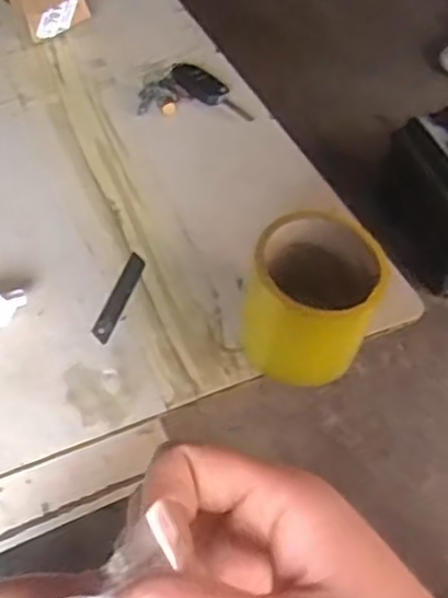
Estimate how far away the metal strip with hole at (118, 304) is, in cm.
64.8
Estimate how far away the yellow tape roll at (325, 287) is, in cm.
56.8
